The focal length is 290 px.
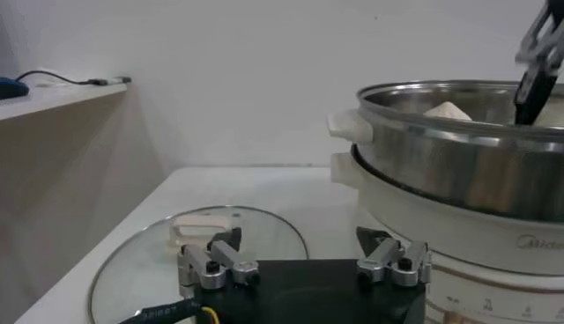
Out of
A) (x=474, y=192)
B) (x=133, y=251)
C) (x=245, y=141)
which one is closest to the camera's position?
(x=474, y=192)

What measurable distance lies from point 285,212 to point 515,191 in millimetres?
361

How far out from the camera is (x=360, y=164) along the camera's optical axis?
336 millimetres

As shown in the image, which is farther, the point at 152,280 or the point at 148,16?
the point at 148,16

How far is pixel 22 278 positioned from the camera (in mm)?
944

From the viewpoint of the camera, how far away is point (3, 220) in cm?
85.0

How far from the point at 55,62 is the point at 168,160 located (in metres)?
0.336

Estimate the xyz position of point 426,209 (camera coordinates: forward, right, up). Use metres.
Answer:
(0.268, 0.132, -0.041)

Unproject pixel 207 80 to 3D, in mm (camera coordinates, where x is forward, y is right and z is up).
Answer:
(657, -176, 191)

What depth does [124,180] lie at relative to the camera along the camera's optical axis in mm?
773

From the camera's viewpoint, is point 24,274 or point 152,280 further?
point 24,274

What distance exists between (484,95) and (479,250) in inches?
10.55

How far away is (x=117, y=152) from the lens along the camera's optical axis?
0.743 meters

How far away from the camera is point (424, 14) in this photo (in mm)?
568

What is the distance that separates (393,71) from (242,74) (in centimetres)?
32.7

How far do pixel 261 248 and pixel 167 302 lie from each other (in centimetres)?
14.3

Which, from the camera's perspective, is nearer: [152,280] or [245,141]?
[152,280]

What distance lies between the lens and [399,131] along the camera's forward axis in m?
0.267

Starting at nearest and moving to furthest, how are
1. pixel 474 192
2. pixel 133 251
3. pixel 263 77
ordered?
pixel 474 192
pixel 133 251
pixel 263 77

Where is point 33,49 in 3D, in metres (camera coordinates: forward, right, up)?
(0.661, -0.580, 0.265)

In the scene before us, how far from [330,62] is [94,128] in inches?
23.52

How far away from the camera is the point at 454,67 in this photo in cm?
60.2

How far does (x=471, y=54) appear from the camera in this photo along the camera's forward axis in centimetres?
58.9
